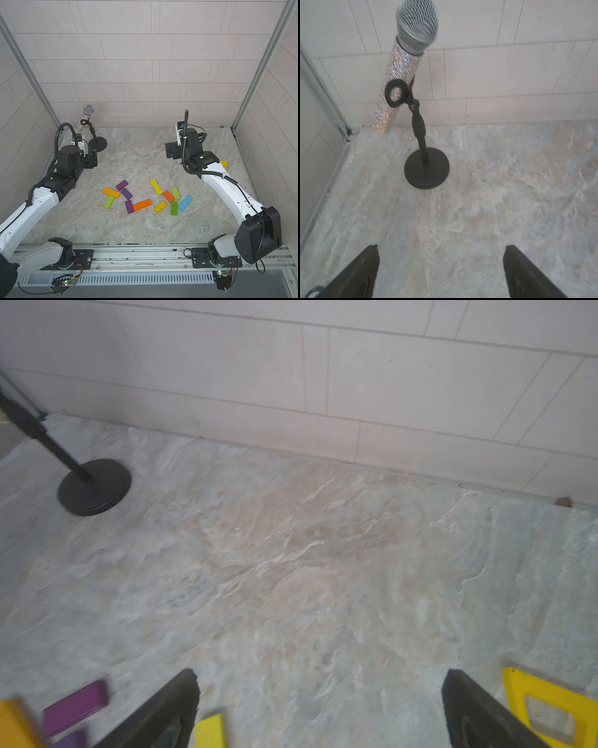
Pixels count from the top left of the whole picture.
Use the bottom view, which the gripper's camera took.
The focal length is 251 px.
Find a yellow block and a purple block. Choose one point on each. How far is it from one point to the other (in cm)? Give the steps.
Yellow block: at (209, 730), depth ≈ 28.1 cm
Purple block: at (75, 706), depth ≈ 29.3 cm
Offset in the image plane ≈ 16.4 cm
Depth offset = 29.3 - 28.1 = 1.2 cm
Total distance = √(offset in the image plane² + depth offset²) = √(16.4² + 1.2²) = 16.4 cm
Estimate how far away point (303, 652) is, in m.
0.33
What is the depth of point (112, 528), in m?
0.42
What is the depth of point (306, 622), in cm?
35.0
